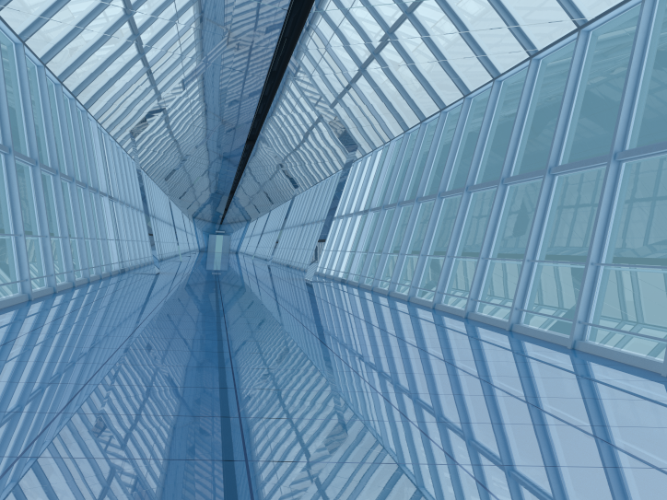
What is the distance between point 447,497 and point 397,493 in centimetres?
20

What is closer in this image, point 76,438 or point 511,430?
point 76,438

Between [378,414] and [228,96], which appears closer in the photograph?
[378,414]

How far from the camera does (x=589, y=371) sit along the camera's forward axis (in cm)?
787

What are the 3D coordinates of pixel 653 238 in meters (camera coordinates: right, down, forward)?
(14.05, -0.55, 35.98)

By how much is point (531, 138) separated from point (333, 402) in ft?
96.5

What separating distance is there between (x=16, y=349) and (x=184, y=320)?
3.49 m

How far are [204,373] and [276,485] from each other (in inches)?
116

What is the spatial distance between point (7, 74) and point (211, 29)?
796 inches

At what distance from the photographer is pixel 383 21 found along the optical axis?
379 inches

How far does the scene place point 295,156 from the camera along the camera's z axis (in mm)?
26672

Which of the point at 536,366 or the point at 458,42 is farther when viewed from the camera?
the point at 458,42

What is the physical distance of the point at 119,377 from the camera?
6.16m

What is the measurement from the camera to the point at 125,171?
25.1 m

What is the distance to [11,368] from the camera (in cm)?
631

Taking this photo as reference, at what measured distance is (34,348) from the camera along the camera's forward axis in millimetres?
7452

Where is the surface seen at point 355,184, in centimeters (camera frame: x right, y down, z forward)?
(71, -208, 2614)

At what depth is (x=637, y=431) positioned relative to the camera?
525cm

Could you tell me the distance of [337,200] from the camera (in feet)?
87.3

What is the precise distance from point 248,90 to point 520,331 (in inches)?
239

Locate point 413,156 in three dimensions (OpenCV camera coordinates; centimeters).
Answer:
(219, -248, 2181)

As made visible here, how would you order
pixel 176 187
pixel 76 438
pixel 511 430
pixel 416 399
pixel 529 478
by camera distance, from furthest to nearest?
pixel 176 187
pixel 416 399
pixel 511 430
pixel 76 438
pixel 529 478

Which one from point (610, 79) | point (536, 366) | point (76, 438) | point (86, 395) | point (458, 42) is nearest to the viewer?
point (76, 438)
